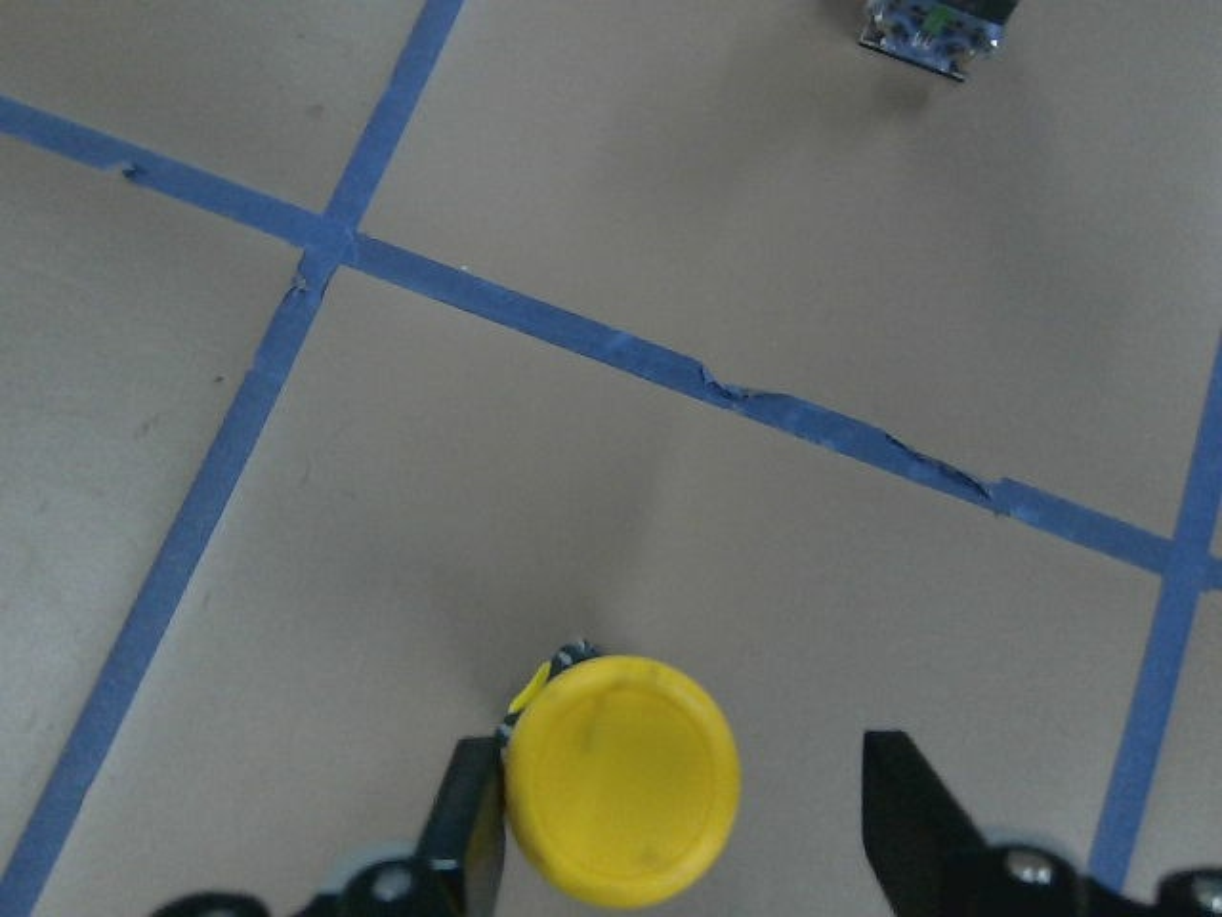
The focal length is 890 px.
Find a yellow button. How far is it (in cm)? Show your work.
Location: (621, 763)
Endpoints: (506, 781), (737, 781)
Size in the image = 737 - 506 = 231 px
True size ~ 3.7 cm
Depth = focal length * true size / size in the image = 890 * 3.7 / 231 = 14.3 cm
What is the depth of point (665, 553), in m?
0.223
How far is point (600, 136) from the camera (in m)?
0.243
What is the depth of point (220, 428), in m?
0.227
